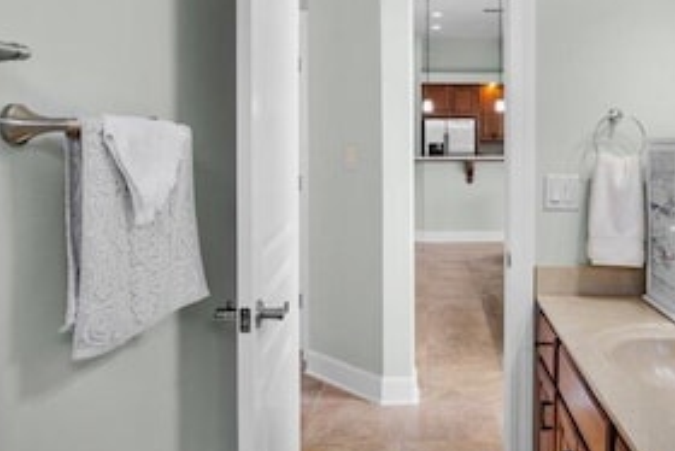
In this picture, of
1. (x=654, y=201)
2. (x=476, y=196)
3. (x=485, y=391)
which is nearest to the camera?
(x=654, y=201)

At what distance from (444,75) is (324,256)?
6290 mm

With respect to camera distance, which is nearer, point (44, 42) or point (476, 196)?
point (44, 42)

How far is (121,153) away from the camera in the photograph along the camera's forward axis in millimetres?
1216

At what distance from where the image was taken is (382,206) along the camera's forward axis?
357 centimetres

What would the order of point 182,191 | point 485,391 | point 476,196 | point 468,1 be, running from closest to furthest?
point 182,191 < point 485,391 < point 468,1 < point 476,196

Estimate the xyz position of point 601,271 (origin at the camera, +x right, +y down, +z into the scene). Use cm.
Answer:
(89, 15, 230)

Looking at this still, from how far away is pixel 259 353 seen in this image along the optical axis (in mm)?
1770

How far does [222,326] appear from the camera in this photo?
2133 millimetres

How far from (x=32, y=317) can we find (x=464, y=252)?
677 cm

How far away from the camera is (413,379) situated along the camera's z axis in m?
3.62

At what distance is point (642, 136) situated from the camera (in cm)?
225

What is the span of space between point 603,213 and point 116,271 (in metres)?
1.56

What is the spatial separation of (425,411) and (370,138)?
4.48 feet

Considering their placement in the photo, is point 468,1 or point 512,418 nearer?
point 512,418

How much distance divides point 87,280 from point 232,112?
3.55ft

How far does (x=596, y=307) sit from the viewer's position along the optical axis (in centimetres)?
217

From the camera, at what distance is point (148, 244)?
1346 mm

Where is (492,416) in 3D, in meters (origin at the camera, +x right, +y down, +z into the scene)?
(0.76, 0.89, 3.39)

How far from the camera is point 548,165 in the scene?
229 centimetres

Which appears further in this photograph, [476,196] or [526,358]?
[476,196]

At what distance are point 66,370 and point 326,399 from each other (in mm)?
2568

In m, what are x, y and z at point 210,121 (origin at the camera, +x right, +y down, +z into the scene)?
(-0.33, -0.29, 1.99)
